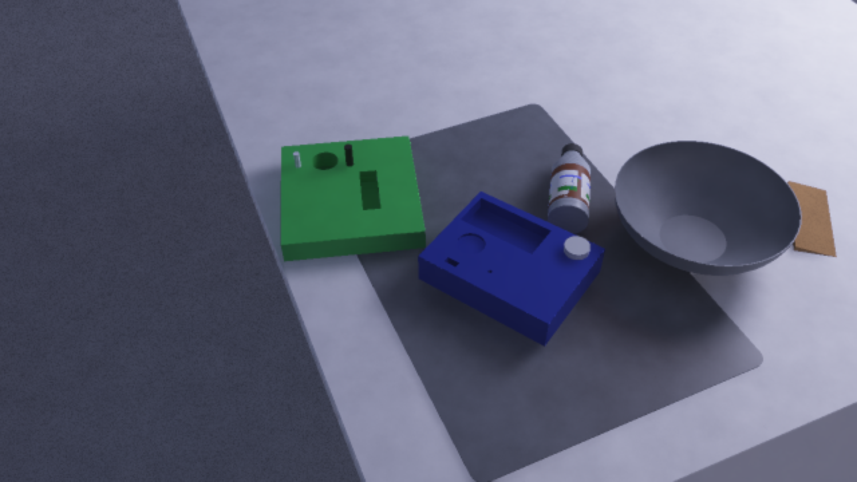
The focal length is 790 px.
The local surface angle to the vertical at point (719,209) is 59 degrees.
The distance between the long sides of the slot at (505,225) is 0.05 m.
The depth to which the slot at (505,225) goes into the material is 0.02 m.
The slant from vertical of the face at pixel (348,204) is 90 degrees.
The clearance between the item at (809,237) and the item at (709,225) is 0.05 m.
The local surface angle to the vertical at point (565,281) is 90 degrees.
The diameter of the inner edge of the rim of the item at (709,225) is 0.22 m.
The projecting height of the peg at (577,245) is 0.01 m.
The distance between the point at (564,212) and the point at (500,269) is 0.14 m.
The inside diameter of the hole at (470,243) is 0.04 m.
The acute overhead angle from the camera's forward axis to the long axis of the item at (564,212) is 10 degrees.
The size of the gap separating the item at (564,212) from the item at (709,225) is 0.04 m.
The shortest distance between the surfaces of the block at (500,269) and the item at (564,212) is 0.02 m.
